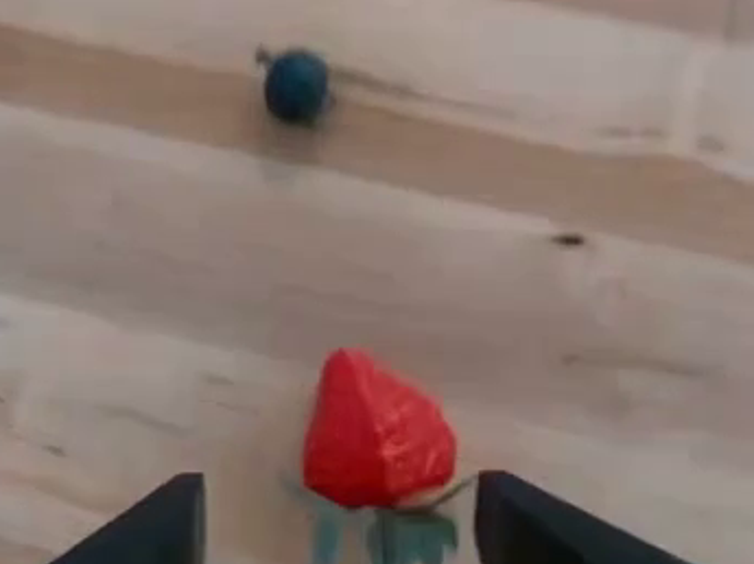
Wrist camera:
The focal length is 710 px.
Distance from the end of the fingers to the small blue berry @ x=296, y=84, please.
9.3 centimeters
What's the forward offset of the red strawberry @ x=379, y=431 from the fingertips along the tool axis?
2.9 centimeters
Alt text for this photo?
A red strawberry-like object sits between dark gripper fingers, with a small blue ball-like object farther away.
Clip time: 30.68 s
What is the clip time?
The clip time is 30.68 s.
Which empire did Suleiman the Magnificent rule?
The Ottoman Empire
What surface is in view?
It is a light wooden surface with visible grain and a darker brown stripe.
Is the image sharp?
No, the image is soft and somewhat blurry.
